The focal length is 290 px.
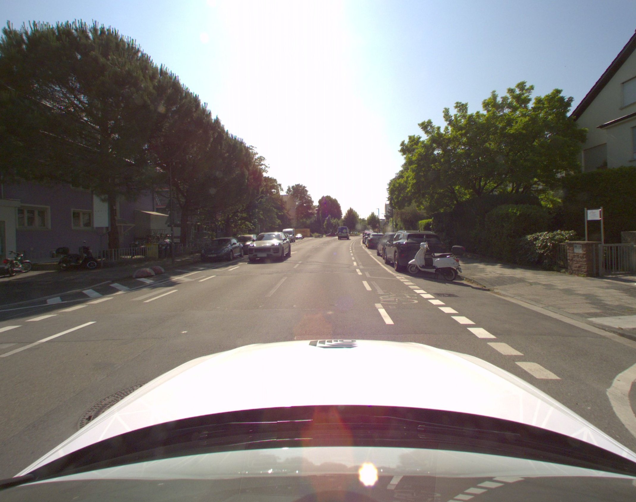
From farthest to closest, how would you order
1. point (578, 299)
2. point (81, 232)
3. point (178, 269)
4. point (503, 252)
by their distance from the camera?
point (81, 232) → point (178, 269) → point (503, 252) → point (578, 299)

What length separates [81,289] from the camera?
971cm

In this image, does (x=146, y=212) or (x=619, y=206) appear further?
(x=146, y=212)

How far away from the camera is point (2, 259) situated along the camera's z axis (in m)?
15.0

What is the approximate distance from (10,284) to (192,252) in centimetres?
1314

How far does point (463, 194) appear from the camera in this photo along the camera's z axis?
60.5 feet

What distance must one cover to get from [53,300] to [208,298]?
171 inches

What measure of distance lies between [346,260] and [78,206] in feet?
61.7

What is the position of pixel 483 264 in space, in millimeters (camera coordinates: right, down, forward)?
(6809, 550, 11674)

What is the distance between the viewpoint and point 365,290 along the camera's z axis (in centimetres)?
756

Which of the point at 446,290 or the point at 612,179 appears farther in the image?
the point at 612,179

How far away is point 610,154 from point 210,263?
21300 millimetres

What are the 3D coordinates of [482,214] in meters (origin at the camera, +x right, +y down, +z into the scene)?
(8.11, -1.77, 13.77)

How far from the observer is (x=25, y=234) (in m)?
16.8

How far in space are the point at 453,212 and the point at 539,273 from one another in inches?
363

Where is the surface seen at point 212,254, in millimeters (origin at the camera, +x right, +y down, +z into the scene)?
(-6273, 161, 17470)

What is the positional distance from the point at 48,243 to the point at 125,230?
6738mm

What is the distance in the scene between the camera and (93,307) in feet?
22.3

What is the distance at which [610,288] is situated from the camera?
22.2ft

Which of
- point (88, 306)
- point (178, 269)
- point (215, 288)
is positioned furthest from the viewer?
point (178, 269)

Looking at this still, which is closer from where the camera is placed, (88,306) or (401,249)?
(88,306)

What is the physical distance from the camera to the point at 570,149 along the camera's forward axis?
1366cm

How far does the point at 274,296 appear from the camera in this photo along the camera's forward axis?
719 centimetres
